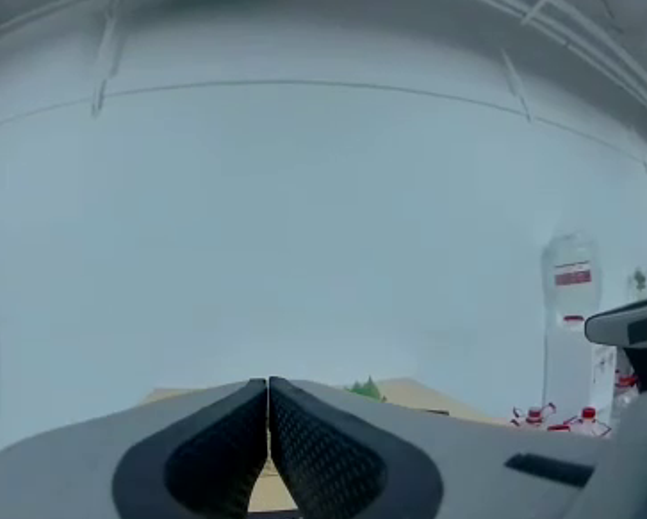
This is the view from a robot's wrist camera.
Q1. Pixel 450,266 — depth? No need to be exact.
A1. 120 cm.

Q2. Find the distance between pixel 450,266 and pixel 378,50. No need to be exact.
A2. 122 cm.

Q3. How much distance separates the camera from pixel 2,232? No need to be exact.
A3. 71 cm.

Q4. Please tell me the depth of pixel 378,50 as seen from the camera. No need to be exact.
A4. 132 cm.

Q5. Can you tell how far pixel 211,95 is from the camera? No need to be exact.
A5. 105 cm.

